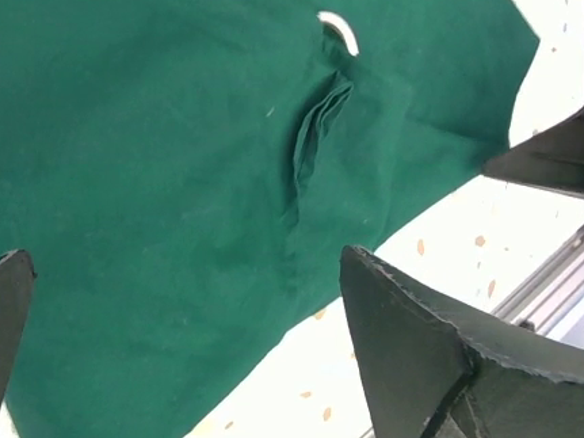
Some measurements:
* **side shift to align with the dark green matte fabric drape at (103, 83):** Left: 4.2 cm
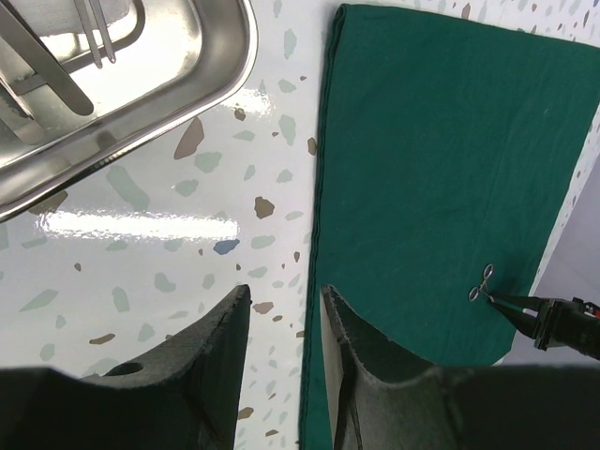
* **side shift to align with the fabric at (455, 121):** Right: 15.9 cm
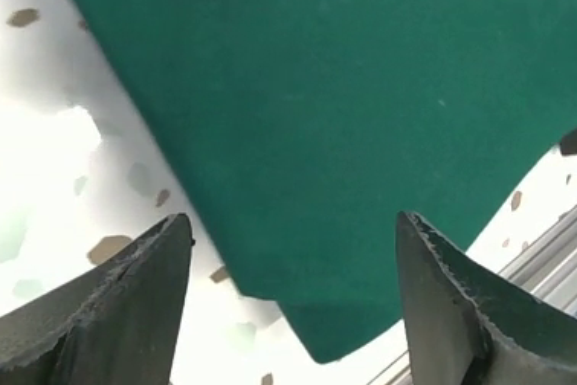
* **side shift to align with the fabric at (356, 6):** Right: 2.0 cm
